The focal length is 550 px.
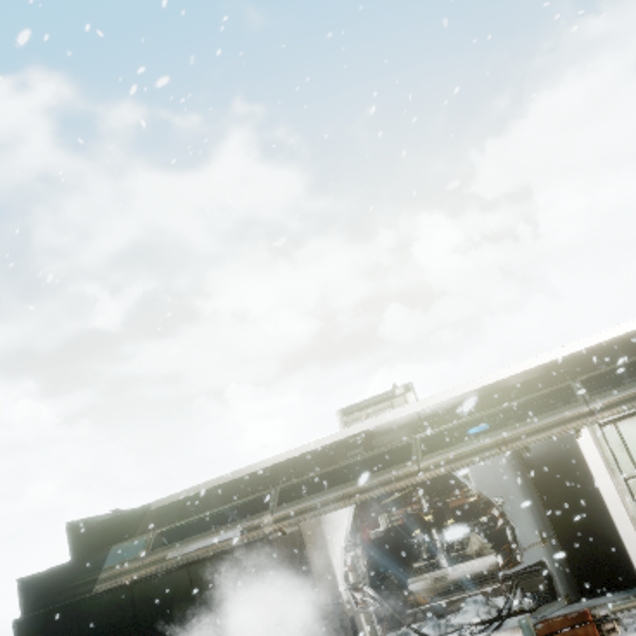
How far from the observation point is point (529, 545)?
9.83 meters

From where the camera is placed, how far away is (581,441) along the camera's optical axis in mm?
10230

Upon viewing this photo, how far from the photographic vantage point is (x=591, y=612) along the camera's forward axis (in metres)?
8.89

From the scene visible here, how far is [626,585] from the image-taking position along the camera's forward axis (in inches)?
377

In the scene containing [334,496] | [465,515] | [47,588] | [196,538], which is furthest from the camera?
[465,515]

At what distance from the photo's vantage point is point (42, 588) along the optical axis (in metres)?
14.9

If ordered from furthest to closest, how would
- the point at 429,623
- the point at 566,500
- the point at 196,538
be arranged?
1. the point at 196,538
2. the point at 429,623
3. the point at 566,500

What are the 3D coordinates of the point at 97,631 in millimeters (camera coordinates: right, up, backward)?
(-5042, -7246, -13175)

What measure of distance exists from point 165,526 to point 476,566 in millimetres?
9000

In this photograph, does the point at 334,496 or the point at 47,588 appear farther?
the point at 47,588

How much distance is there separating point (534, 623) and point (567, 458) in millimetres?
2863

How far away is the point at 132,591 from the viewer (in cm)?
1303

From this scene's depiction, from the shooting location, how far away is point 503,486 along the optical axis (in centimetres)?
1014

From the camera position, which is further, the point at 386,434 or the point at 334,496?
the point at 386,434

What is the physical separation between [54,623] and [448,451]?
10.3 meters

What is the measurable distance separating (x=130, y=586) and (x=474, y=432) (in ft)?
35.7

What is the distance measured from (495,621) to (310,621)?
3.89m

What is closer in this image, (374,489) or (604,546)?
(604,546)

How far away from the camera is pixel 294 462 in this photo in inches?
590

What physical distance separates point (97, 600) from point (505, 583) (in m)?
10.0

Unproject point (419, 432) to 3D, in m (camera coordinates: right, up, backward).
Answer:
(2.47, -2.80, -13.34)

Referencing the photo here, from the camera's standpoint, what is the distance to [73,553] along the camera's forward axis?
53.6 feet

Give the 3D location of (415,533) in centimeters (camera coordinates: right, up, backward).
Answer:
(309, -676, -1737)
